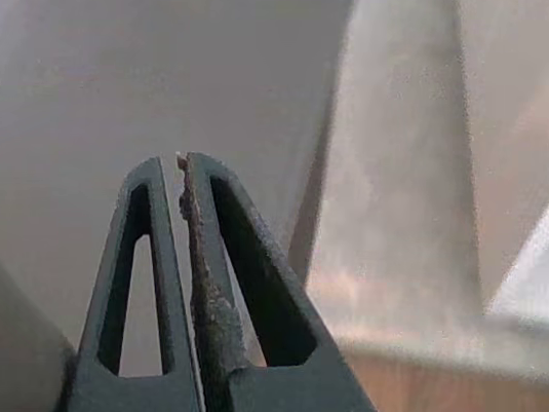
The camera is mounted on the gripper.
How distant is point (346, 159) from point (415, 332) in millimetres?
Approximately 294mm

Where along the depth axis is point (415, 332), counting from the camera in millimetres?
Approximately 883mm

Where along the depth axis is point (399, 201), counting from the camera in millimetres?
Approximately 1008mm

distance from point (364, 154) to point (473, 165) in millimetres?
Approximately 151mm

